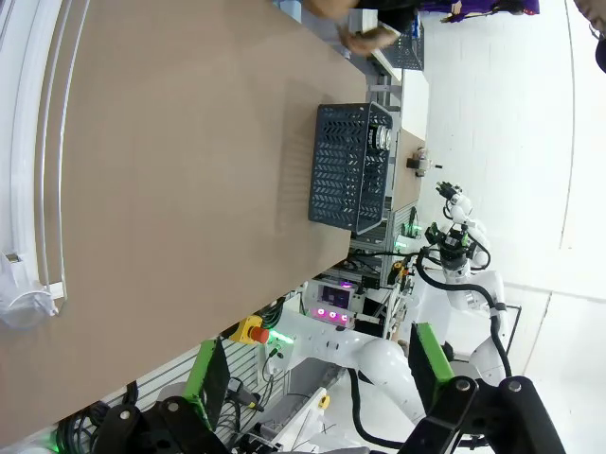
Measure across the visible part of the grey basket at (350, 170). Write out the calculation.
True size ≈ 27.7 cm
Edge pixels: (345, 228), (356, 104)
Size in pixels = sqrt((356 - 345)^2 + (228 - 104)^2) = 124 px
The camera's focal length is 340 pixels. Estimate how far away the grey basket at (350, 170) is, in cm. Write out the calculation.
Depth = focal length * true size / size in pixels = 340 * 27.7 / 124 = 76.0 cm
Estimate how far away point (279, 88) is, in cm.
60.2
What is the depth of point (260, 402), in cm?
102.9
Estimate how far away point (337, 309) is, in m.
3.197
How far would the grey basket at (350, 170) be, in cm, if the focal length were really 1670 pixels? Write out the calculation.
Depth = focal length * true size / size in pixels = 1670 * 27.7 / 124 = 373.1 cm
